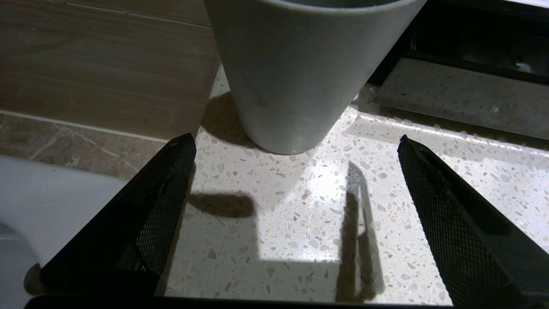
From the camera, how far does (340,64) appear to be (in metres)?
0.081

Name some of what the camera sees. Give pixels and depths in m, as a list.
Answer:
- cup (300, 73): 0.085 m

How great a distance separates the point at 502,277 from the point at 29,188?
20.05 inches

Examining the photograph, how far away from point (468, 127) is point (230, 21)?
7.05 inches

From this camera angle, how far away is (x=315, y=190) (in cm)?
16.1

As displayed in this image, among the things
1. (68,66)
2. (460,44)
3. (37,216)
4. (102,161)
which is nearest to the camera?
(460,44)

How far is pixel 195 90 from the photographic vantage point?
0.292 meters

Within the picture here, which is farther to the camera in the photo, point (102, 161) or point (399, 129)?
point (102, 161)

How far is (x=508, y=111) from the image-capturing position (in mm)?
152

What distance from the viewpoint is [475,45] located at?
5.50 inches

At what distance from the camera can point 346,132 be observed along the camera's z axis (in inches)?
6.94

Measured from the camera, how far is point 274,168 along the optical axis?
0.541 ft

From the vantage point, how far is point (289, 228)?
0.153 meters

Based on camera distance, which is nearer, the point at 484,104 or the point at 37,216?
the point at 484,104

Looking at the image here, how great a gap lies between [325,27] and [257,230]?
0.372ft

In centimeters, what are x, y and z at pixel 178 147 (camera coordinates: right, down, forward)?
(-3.7, -0.4, 10.5)

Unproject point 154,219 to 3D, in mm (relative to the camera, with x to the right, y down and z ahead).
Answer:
(-35, 18, 81)
